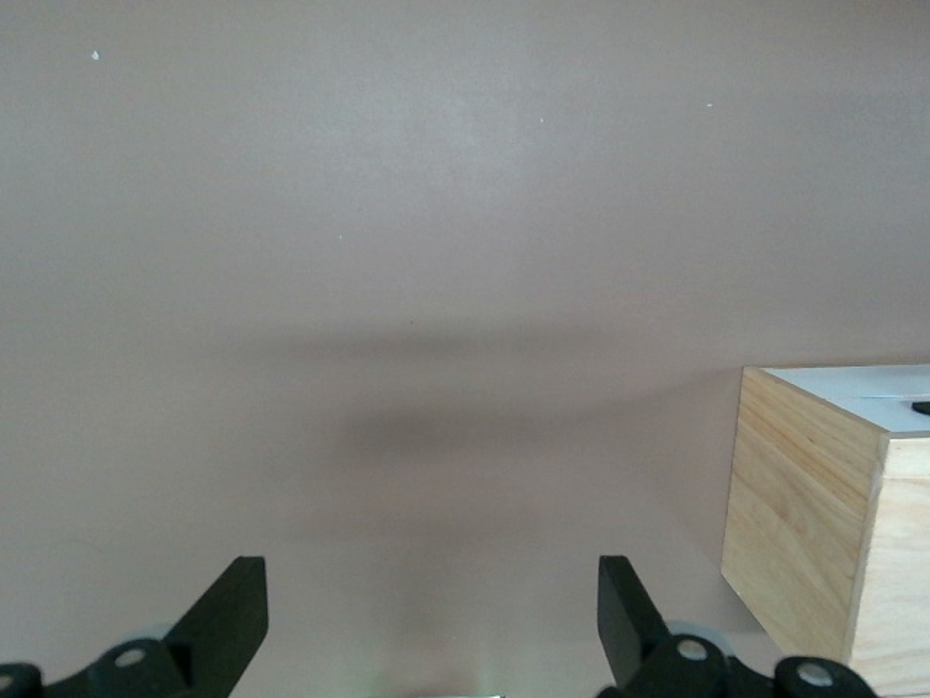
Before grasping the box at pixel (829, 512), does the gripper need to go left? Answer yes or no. No.
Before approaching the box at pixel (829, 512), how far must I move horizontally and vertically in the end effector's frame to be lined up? 314 mm to the right; 97 mm down.
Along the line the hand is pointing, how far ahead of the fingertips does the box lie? 301 mm.
